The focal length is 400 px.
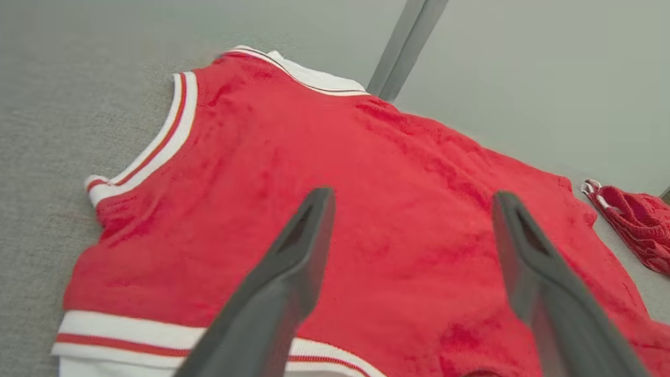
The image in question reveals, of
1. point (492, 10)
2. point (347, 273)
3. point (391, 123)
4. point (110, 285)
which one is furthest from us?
point (492, 10)

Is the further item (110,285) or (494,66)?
(494,66)

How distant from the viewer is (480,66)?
65.9cm

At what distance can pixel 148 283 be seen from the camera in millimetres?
173

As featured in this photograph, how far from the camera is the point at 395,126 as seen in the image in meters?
0.370

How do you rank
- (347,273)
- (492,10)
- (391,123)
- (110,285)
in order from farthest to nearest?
(492,10), (391,123), (347,273), (110,285)

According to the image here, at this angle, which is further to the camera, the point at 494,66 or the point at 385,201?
the point at 494,66

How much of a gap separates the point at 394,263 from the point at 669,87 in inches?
33.65

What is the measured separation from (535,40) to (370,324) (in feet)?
2.055

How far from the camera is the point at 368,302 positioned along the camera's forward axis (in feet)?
0.680

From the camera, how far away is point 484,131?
2.479 feet

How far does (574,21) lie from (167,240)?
0.701 metres

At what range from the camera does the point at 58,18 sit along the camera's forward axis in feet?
0.993

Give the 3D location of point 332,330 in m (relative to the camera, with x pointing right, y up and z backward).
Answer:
(-0.001, -0.065, -0.184)

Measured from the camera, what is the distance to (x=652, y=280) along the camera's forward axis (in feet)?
1.141

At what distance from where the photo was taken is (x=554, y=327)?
2.68 inches

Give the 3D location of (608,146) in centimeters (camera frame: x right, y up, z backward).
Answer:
(61.6, 9.5, -81.3)

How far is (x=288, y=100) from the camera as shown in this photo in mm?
320

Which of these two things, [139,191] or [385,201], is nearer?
[139,191]

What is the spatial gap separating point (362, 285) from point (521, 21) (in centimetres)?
58.4

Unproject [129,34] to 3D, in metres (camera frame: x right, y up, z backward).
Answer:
(-0.153, 0.116, -0.320)

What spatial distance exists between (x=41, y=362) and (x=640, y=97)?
0.967 m

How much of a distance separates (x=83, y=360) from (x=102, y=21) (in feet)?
0.860
